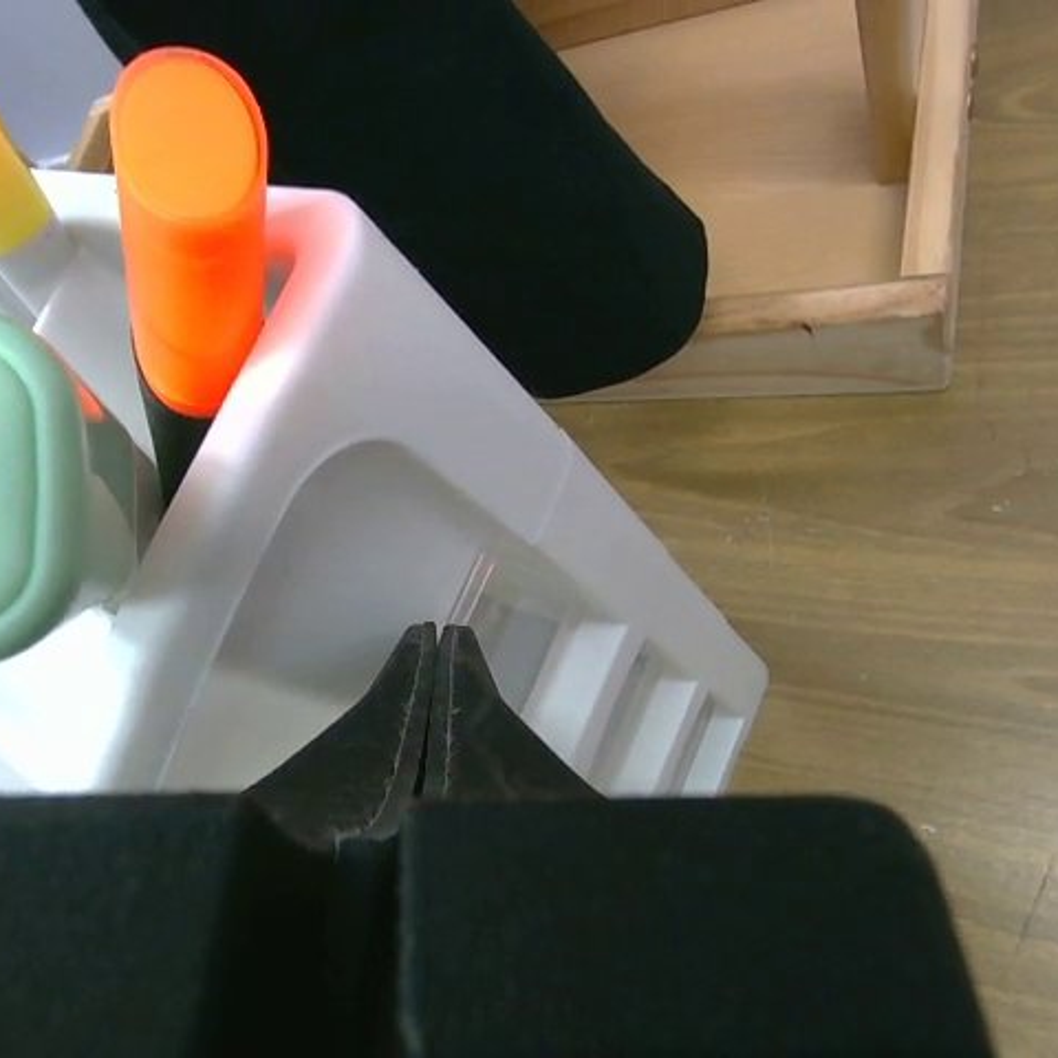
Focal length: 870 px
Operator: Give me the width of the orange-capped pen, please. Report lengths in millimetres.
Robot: 15 mm.
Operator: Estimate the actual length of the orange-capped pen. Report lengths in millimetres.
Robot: 42 mm.
